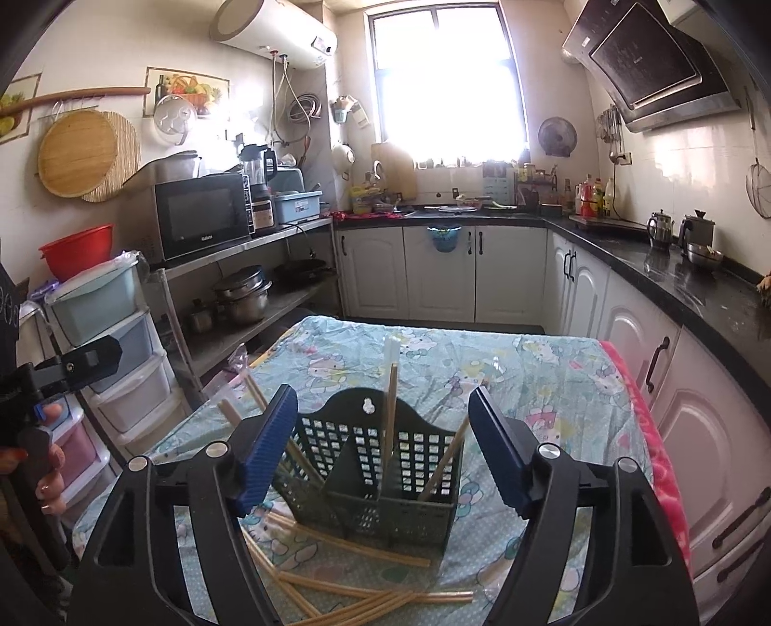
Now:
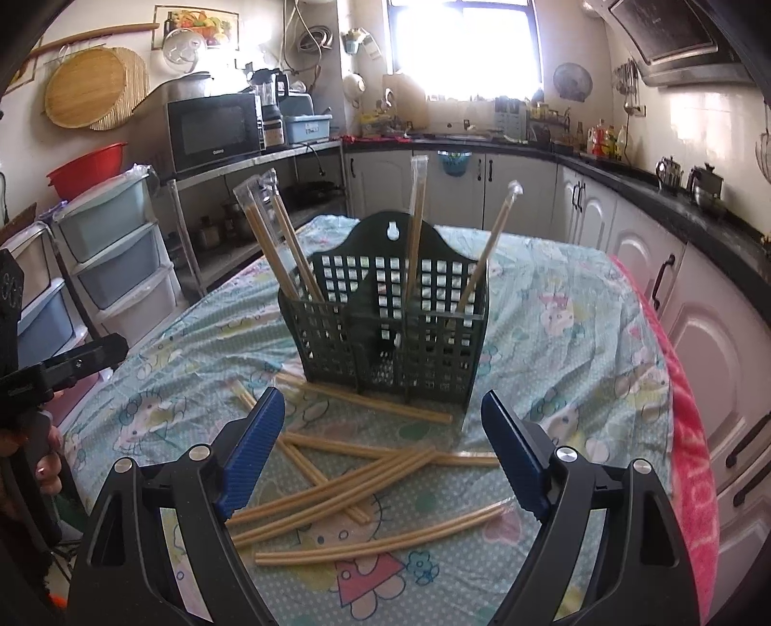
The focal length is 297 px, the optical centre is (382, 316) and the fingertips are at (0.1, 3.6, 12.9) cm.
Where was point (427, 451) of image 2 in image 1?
[406, 594]
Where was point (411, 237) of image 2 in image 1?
[386, 410]
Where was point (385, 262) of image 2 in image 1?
[363, 431]
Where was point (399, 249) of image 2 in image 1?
[376, 422]
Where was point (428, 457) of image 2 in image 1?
[407, 598]
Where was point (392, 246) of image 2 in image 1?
[369, 419]
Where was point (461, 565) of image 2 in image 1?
out of view
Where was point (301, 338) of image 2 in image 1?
[288, 495]
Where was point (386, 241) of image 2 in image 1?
[363, 414]
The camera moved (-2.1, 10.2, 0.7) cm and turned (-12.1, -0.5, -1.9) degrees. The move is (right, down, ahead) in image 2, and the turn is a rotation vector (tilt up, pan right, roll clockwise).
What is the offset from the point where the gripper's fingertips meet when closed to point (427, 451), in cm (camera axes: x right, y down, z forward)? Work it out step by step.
Same point in image 1: (406, 594)
Lens distortion: too large to triangulate
Depth ≈ 22.3 cm
Right of the camera ≈ 3.7 cm
Down from the camera ≈ 11.1 cm
From the fingertips = (right, down, depth) − fingertips = (3.7, 11.1, 22.3) − (0.1, 3.6, 12.9) = (3.6, 7.5, 9.4) cm
Would the fingertips close on that exact spot? no
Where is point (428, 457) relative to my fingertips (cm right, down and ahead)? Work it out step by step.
Same point in image 1: (407, 598)
Lens distortion: too large to triangulate
Depth ≈ 22.0 cm
Right of the camera ≈ 3.7 cm
Down from the camera ≈ 11.5 cm
From the fingertips = (right, down, depth) − fingertips = (3.7, 11.5, 22.0) − (0.1, 3.6, 12.9) = (3.6, 7.9, 9.1) cm
Would the fingertips close on that exact spot? no
